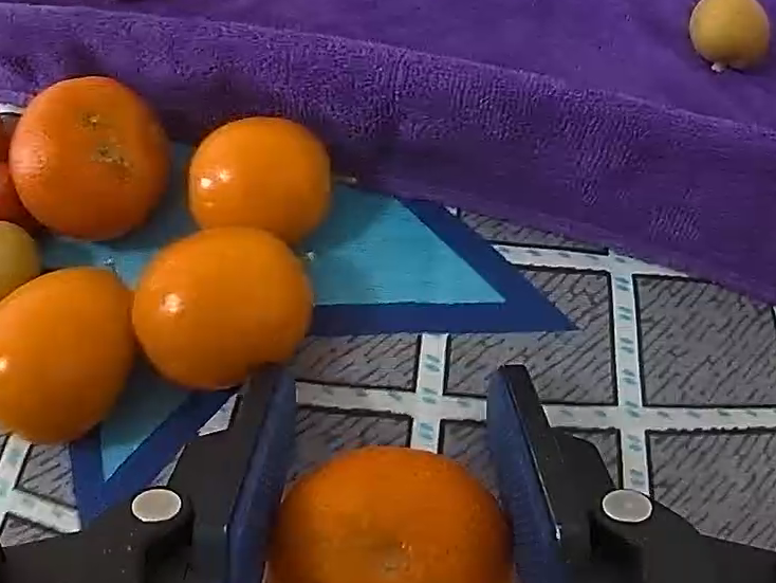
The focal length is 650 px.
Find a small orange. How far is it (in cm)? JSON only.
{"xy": [222, 301], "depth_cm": 11.5}
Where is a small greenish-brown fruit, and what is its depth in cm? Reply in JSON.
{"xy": [727, 23], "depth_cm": 17.9}
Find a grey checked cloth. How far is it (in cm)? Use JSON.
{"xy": [739, 415], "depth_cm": 12.2}
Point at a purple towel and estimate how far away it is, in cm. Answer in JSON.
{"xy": [469, 0], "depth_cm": 21.2}
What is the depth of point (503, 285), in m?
0.146
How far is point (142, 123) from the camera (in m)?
0.147
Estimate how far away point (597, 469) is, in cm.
8.6
